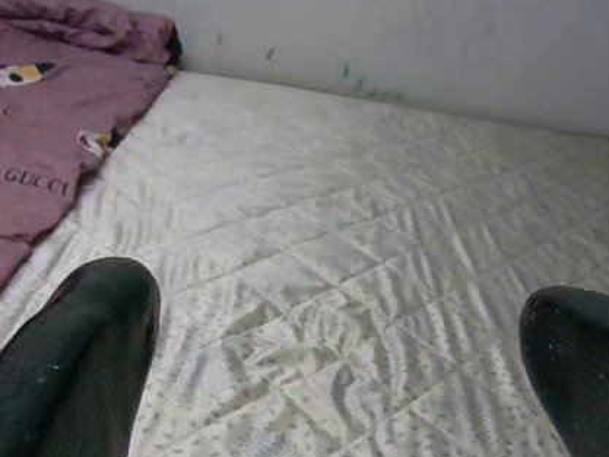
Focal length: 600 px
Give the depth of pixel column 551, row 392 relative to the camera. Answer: 0.093 m.
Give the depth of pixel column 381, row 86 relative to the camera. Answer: 1.444 m.
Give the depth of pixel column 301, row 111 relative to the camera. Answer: 1.288 m.
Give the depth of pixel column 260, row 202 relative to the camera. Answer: 0.925 m.
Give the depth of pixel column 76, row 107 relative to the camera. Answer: 1.049 m.
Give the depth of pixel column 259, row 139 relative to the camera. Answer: 1.130 m.
